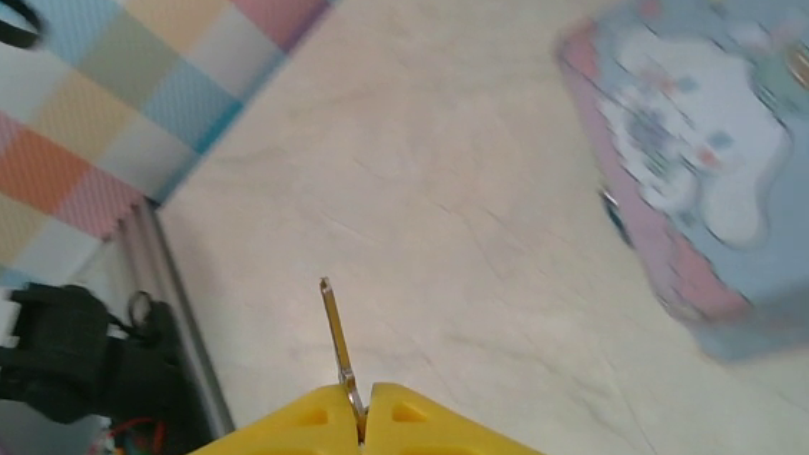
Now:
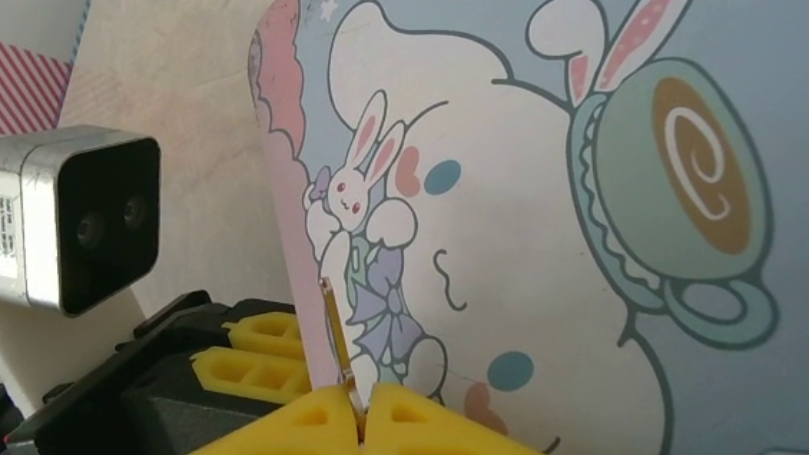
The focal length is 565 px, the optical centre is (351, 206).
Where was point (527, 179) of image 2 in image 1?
out of view
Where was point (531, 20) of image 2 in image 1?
out of view
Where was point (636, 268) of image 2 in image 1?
out of view
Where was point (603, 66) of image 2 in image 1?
out of view
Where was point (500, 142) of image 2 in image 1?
out of view
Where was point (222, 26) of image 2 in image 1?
out of view
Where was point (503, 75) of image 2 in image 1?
out of view
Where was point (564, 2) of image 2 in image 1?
out of view
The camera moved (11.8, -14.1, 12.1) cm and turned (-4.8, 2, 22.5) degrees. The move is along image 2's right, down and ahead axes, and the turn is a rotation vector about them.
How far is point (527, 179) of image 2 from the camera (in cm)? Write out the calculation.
Same point in image 1: out of view, so can't triangulate
Estimated depth ~ 9.2 cm
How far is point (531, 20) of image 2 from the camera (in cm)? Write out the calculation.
Same point in image 1: out of view, so can't triangulate
Estimated depth ~ 9.6 cm
